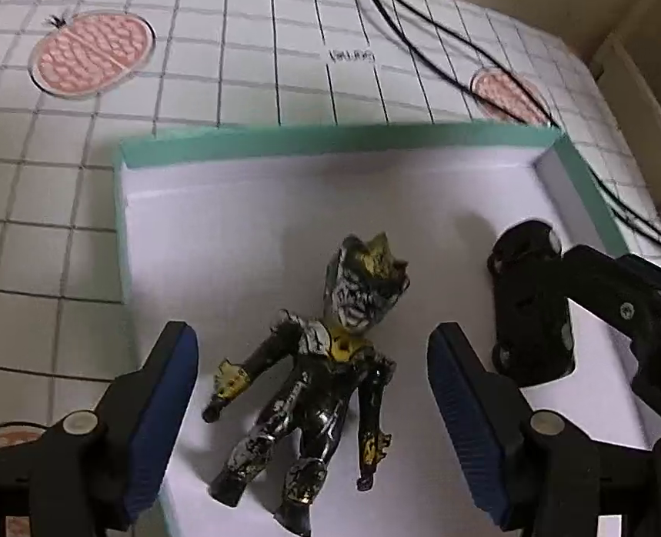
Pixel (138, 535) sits 12.9 centimeters from the camera.
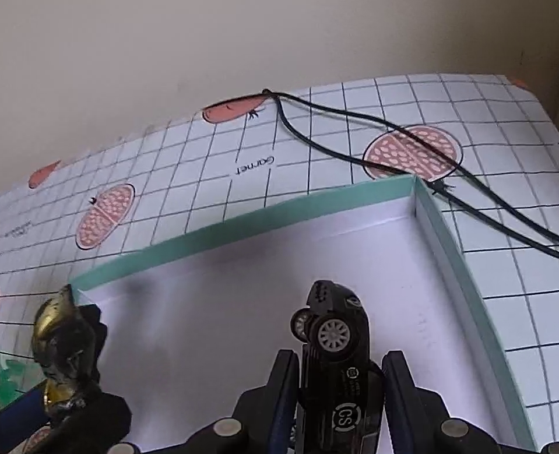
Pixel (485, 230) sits 18.1 centimeters from the camera.
